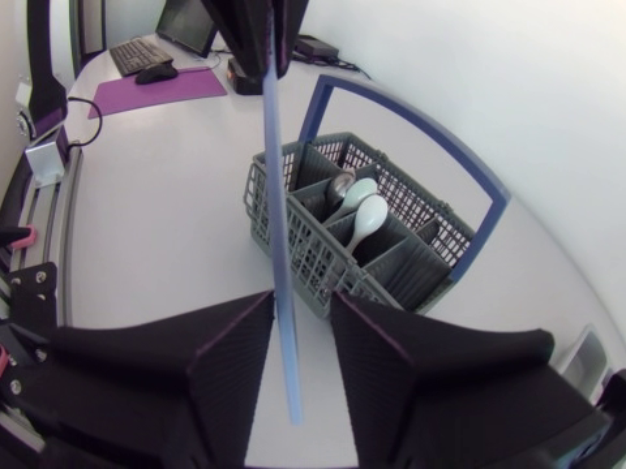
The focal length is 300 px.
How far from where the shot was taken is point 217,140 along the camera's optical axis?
50.7 centimetres

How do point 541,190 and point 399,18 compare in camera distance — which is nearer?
point 541,190

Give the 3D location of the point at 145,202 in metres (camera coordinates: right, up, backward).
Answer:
(-0.241, 0.044, -0.377)

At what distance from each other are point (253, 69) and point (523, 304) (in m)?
0.507

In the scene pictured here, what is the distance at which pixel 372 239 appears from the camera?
29.5cm

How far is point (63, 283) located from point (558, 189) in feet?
2.996

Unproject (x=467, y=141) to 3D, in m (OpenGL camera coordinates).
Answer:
(0.431, 0.253, -0.715)

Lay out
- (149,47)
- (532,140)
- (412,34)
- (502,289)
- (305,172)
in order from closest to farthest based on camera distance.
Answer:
(305,172) → (502,289) → (532,140) → (412,34) → (149,47)

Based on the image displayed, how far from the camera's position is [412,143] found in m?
0.655

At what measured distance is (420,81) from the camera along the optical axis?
78.8 cm

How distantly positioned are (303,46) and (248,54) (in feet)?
3.721

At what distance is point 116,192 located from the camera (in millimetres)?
376

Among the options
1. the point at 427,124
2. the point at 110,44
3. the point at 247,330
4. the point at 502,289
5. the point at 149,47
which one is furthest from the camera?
the point at 110,44

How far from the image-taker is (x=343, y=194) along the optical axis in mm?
292

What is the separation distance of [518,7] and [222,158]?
30.61 inches

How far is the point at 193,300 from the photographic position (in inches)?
11.87

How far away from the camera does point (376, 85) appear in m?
0.924

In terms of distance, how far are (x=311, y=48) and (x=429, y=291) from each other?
1021 mm

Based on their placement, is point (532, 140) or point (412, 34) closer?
point (532, 140)

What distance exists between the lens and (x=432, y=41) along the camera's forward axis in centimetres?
68.9

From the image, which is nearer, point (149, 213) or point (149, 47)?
point (149, 213)

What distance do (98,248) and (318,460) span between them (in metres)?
0.352

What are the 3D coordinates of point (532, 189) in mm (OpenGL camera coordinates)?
(542, 103, -578)
